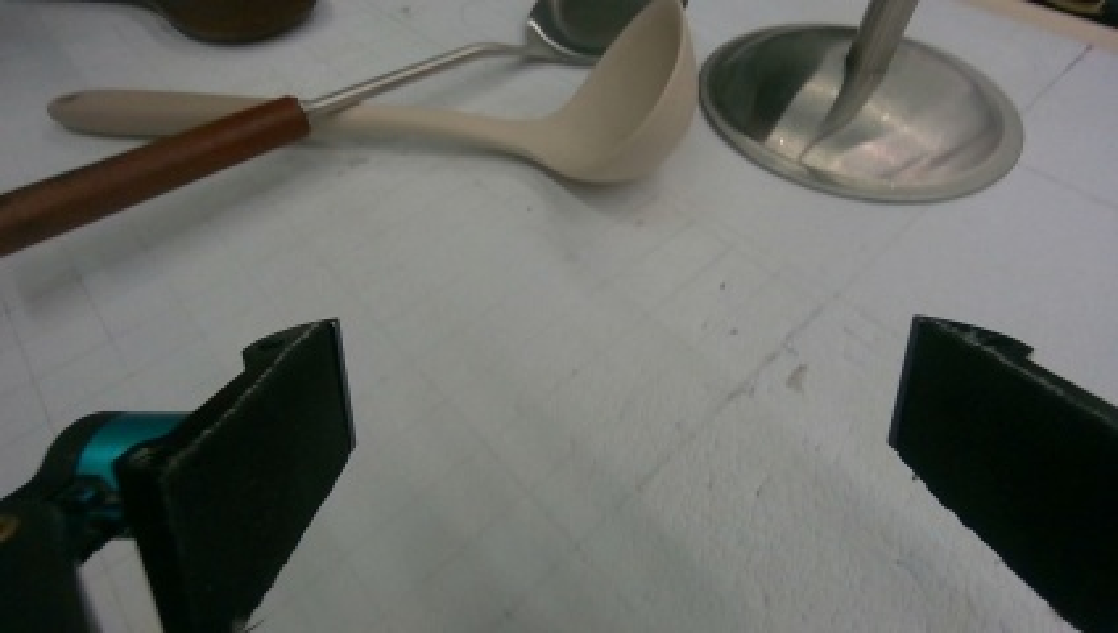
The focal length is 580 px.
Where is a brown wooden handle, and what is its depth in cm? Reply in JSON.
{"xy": [72, 199], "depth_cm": 19.2}
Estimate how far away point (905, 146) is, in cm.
24.5
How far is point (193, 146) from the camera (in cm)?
21.0
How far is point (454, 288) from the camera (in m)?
0.207
